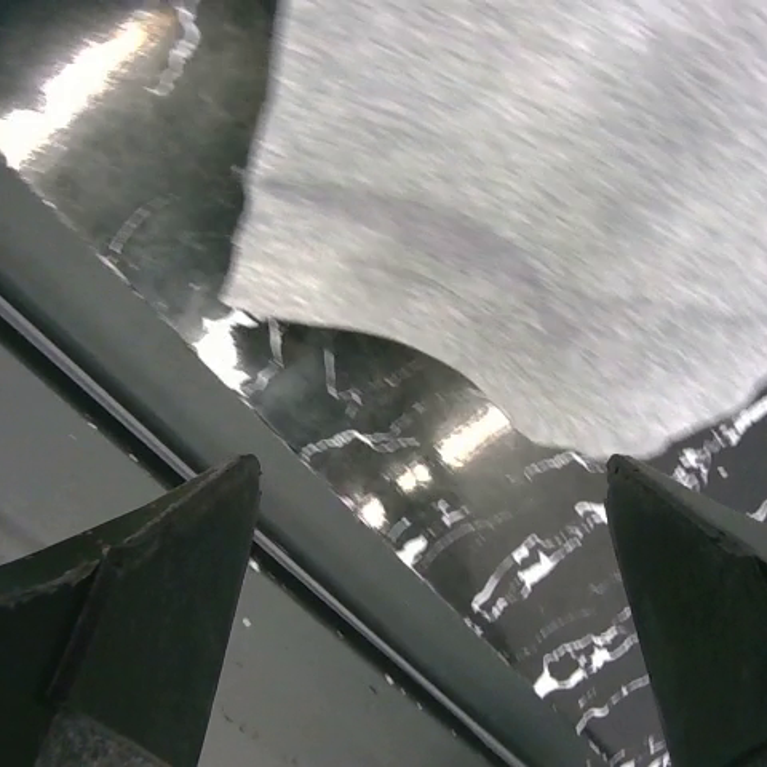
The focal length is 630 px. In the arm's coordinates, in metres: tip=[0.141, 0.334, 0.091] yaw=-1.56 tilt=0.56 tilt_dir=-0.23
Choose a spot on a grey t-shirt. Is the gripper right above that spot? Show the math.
Grey t-shirt: pixel (604, 210)
Where the gripper would land: (396, 372)
Offset right in the picture ≈ 0.059 m
Offset up in the picture ≈ 0.057 m
Picture right, in the arm's axes = (cos(yaw), sin(yaw)) = (cos(-1.56), sin(-1.56)) = (0.011, -1.000)
Picture up, in the arm's axes = (-sin(yaw), cos(yaw)) = (1.000, 0.011)
Move = offset right × picture right + offset up × picture up = 0.059 × (0.011, -1.000) + 0.057 × (1.000, 0.011) = (0.058, -0.058) m
Target = tip + move = (0.141, 0.334) + (0.058, -0.058) = (0.199, 0.276) m
Distance to move = √(0.058² + (-0.058)²) = 0.082 m
Lined up (within 0.02 m)? 0.082 ≥ 0.02, so no
